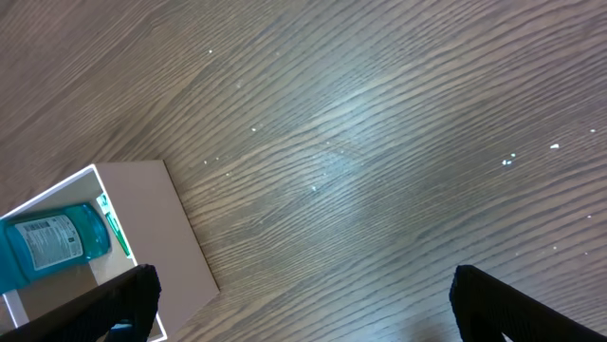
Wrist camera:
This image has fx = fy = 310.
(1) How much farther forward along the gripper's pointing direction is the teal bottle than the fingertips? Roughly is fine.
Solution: ~0.22 m.
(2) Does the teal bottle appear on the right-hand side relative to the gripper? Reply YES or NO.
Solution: NO.
